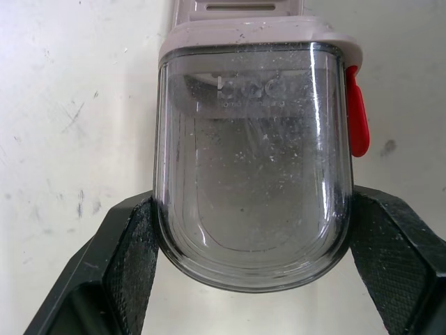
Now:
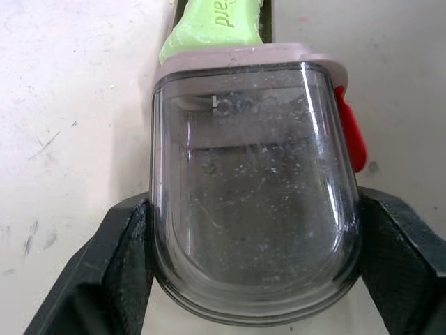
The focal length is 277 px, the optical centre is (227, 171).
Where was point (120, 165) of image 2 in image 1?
[144, 139]
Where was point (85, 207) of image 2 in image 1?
[119, 179]
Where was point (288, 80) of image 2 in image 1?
moved
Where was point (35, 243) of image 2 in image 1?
[85, 209]
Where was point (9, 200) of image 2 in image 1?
[55, 171]
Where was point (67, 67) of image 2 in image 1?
[76, 24]
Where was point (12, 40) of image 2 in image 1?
out of view
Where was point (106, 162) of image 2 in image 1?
[131, 136]
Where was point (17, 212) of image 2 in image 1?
[64, 182]
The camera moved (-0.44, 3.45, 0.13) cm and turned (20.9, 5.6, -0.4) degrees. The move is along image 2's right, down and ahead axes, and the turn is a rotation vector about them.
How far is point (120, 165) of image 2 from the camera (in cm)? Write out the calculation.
Match in image 1: (144, 139)
Lens distortion: small
Without the rotation = (144, 139) rotated by (-20.9, -5.6, 0.4) degrees = (111, 242)
Shift in y = 242 - 165 = 77 px
Pixels from centre = 242 - 171 = 71 px
Depth = (focal length * move down - pixels from centre * move ahead) / shift = (277 * 3.45 - 71 * 0.13) / 77 = (955.65 - 9.23) / 77 = 946.42 / 77 = 12.3 cm
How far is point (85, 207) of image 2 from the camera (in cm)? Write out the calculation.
Match in image 1: (119, 179)
Lens distortion: small
Without the rotation = (119, 179) rotated by (-20.9, -5.6, 0.4) degrees = (75, 288)
Shift in y = 288 - 207 = 81 px
Pixels from centre = 288 - 171 = 117 px
Depth = (focal length * move down - pixels from centre * move ahead) / shift = (277 * 3.45 - 117 * 0.13) / 81 = (955.65 - 15.21) / 81 = 940.44 / 81 = 11.6 cm
